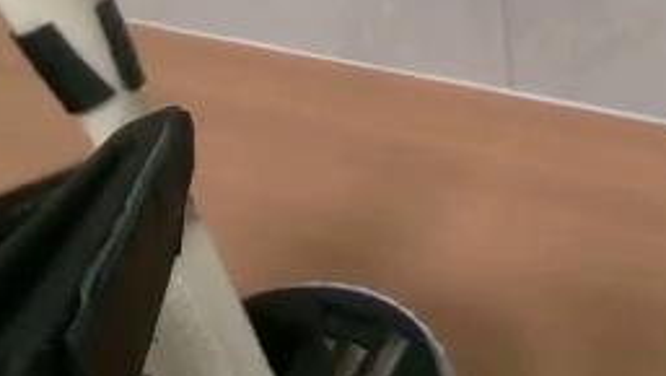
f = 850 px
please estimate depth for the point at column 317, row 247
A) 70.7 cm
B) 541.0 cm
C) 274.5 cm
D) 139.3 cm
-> A) 70.7 cm
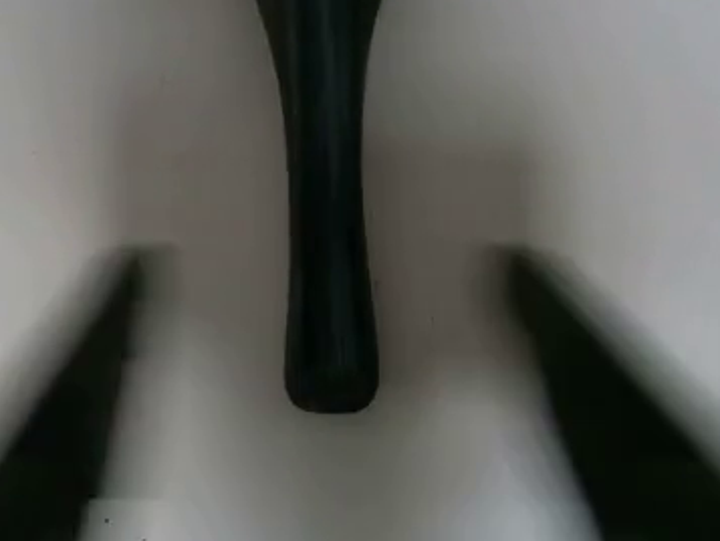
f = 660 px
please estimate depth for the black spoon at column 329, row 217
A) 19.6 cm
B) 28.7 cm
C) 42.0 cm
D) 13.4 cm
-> D) 13.4 cm
